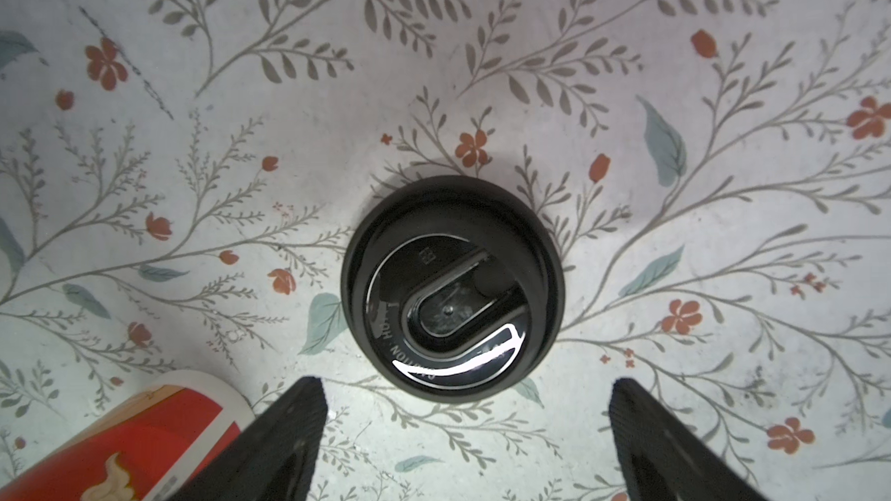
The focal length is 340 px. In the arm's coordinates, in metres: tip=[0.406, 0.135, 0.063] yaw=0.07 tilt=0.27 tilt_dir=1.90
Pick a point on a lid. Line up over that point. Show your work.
Lid: pixel (453, 288)
Spot straight below the gripper: (475, 335)
Error right in the picture ≈ -0.008 m
Error up in the picture ≈ 0.016 m
Picture right, in the arm's axes = (cos(yaw), sin(yaw)) = (cos(0.07), sin(0.07)) = (0.998, 0.070)
Picture up, in the arm's axes = (-sin(yaw), cos(yaw)) = (-0.070, 0.998)
Move = error right × picture right + error up × picture up = -0.008 × (0.998, 0.070) + 0.016 × (-0.070, 0.998) = (-0.009, 0.015) m
Goal = tip + move = (0.406, 0.135) + (-0.009, 0.015) = (0.397, 0.150) m
Length of the move = √((-0.009)² + 0.015²) = 0.017 m
Lined up before moving (within 0.02 m)? 0.017 < 0.02, so yes
